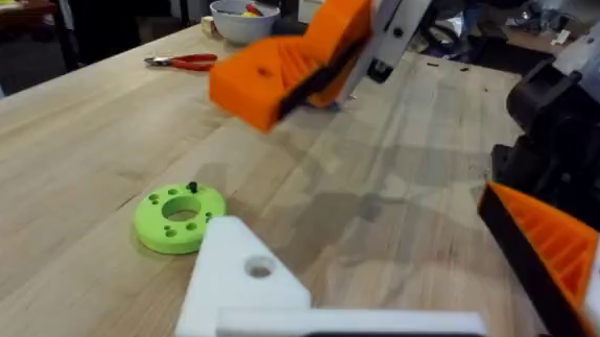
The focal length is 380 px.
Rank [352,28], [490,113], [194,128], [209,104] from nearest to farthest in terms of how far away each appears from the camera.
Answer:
1. [352,28]
2. [194,128]
3. [209,104]
4. [490,113]

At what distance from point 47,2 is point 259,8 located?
945mm

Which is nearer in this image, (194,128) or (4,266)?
(4,266)

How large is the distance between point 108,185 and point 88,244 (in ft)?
0.295

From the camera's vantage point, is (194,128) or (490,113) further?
(490,113)

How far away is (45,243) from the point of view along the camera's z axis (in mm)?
355

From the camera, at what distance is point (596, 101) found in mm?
381

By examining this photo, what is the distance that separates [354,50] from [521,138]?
306 mm

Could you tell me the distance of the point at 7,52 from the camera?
9.558 ft

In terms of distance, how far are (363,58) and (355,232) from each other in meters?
0.197

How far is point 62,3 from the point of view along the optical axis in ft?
8.193

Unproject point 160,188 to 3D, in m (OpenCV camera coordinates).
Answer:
(-0.146, 0.021, 0.401)

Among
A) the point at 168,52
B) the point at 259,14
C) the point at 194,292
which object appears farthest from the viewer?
the point at 259,14

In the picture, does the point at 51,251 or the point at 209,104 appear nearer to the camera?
the point at 51,251

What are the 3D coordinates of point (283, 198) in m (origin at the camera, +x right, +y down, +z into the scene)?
(-0.019, 0.035, 0.436)

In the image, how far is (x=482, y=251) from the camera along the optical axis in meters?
0.392

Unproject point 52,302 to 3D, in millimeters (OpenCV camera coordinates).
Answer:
(-199, 107, 307)

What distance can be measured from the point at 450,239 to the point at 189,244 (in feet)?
0.880

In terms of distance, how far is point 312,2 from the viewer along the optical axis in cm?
79.2

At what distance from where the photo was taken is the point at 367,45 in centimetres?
25.8

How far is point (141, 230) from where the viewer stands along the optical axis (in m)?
0.354

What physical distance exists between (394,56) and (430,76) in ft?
1.853

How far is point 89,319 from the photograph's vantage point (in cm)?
29.7
